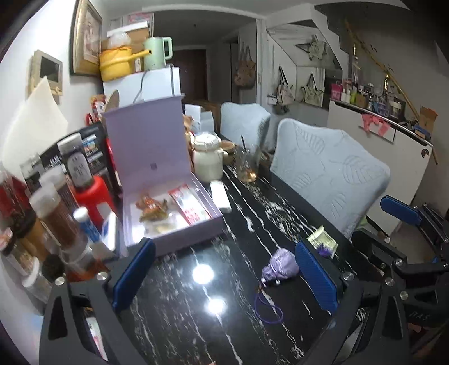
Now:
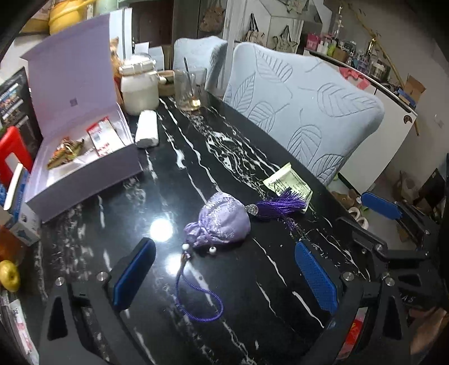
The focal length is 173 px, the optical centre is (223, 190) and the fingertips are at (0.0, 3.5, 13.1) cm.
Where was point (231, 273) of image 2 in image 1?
[287, 296]
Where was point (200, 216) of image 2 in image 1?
[271, 263]
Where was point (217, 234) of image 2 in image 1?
[282, 273]
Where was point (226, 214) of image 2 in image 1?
[286, 261]
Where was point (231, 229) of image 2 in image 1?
[289, 270]
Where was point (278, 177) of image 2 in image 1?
[315, 236]
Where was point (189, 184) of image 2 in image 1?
[258, 243]
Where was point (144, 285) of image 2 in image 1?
[234, 304]
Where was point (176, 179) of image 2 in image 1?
[249, 239]
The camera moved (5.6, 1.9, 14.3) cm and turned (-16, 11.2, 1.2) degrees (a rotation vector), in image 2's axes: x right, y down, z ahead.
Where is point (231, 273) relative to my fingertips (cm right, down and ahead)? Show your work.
Match in image 1: (287, 296)
Lens distortion: too large to triangulate
Depth ~ 17.9 cm
Right of the camera ~ 0.9 cm
Down from the camera ~ 9.5 cm
Offset = (right, down, depth) - fingertips = (0.9, 9.5, 17.9) - (0.0, 3.5, 13.1) = (0.9, 6.0, 4.8) cm
Between the fingers? no
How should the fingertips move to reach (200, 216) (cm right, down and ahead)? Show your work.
Match in image 1: (271, 263)
Lens distortion: too large to triangulate
Depth ~ 19.2 cm
Right of the camera = (x - centre x) * depth / focal length = (200 - 223) * 19.2 / 173 = -2.6 cm
Down from the camera = (y - centre y) * depth / focal length = (216 - 190) * 19.2 / 173 = 2.9 cm
Offset = (right, down, depth) - fingertips = (-2.6, 2.9, 19.2) - (0.0, 3.5, 13.1) = (-2.6, -0.6, 6.1) cm
Between the fingers? no
